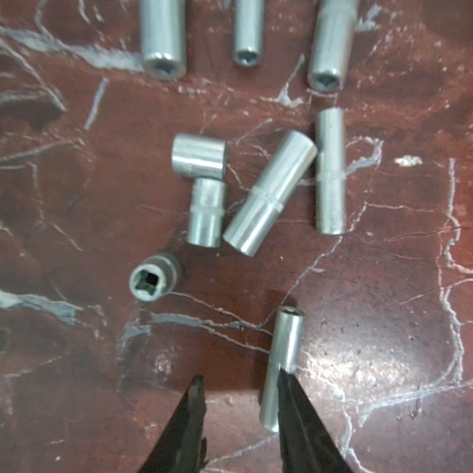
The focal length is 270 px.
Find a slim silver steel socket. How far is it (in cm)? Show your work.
Location: (158, 25)
Opposite edges: (141, 40), (185, 39)
Span in pixels = √((185 - 141)² + (40 - 39)²) = 44 px
Actual span ≈ 1.6 cm
Distance = focal length × actual span / span in pixels = 270 × 1.6 / 44 = 9.8 cm
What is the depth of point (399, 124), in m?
0.113
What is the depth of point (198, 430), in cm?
7.6
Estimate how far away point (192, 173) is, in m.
0.102
